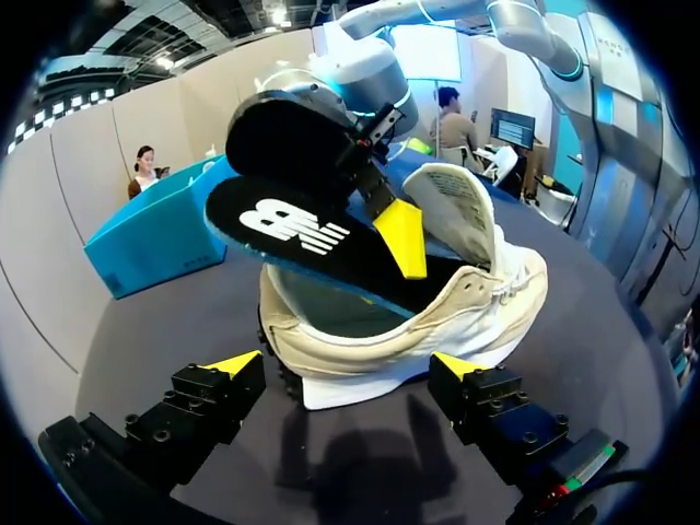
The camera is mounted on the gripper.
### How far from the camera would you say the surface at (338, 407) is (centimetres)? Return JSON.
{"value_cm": 16.7}

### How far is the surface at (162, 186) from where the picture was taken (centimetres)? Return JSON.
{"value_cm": 50.0}

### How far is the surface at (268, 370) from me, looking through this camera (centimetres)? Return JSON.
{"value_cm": 19.8}

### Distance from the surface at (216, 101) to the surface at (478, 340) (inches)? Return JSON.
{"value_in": 106.4}

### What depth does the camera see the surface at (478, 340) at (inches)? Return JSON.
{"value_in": 5.7}

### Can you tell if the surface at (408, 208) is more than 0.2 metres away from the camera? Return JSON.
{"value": false}

